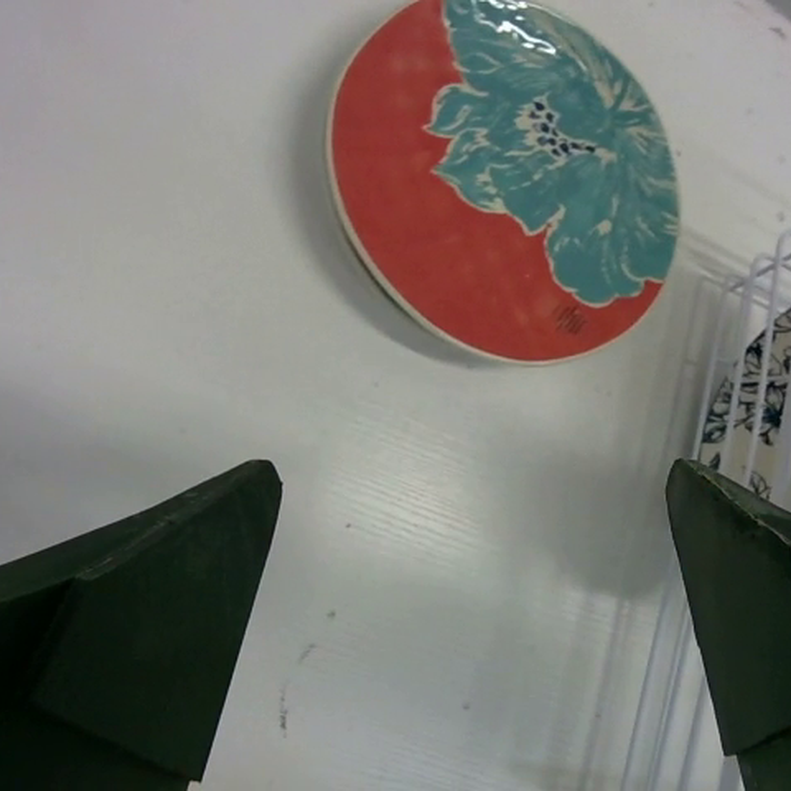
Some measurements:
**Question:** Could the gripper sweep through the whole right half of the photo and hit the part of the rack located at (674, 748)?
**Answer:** Yes.

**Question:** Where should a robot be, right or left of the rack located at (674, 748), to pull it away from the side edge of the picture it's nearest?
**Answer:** Left.

